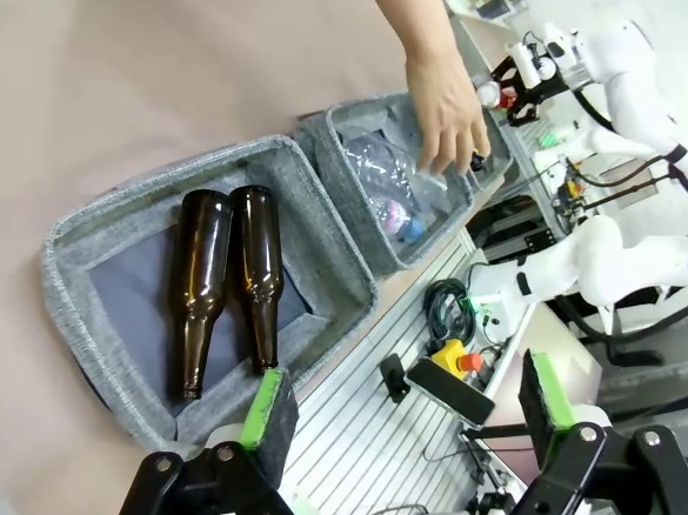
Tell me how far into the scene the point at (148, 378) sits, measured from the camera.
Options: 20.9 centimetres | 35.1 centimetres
35.1 centimetres
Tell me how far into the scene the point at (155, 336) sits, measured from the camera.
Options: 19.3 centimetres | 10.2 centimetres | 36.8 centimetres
36.8 centimetres
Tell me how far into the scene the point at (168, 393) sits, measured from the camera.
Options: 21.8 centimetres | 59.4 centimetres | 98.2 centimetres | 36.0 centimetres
36.0 centimetres
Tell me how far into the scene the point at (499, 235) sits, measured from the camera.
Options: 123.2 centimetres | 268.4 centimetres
268.4 centimetres
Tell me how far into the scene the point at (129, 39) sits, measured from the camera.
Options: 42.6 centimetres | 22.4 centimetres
42.6 centimetres
